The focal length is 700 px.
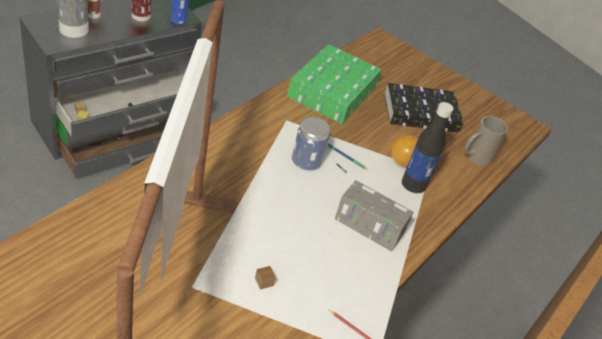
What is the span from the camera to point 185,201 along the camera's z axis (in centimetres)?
143.1

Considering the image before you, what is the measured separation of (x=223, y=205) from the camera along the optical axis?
1.438 m

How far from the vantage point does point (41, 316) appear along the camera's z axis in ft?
3.921

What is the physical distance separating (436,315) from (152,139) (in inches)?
44.57

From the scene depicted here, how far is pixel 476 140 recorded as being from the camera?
1.674m

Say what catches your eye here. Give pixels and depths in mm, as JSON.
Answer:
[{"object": "book", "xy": [420, 106], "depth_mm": 1770}, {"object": "box", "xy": [373, 215], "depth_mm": 1415}, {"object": "mug", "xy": [486, 140], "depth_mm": 1653}]

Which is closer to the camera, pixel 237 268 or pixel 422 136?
pixel 237 268

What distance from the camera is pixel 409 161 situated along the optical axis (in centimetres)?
156.1

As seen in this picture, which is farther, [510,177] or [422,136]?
[510,177]

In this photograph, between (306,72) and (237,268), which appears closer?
(237,268)

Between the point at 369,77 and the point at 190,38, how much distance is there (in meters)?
0.843

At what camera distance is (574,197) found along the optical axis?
2.760 metres

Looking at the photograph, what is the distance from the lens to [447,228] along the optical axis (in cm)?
152.6

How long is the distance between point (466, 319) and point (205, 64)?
1.529 metres

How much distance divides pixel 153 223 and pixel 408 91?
1.019m

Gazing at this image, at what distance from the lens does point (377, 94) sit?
1.835 meters

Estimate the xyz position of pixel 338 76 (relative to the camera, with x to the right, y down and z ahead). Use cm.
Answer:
(9.4, -23.5, 175.8)

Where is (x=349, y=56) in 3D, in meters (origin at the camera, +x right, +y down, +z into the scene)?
(0.126, -0.298, 1.832)
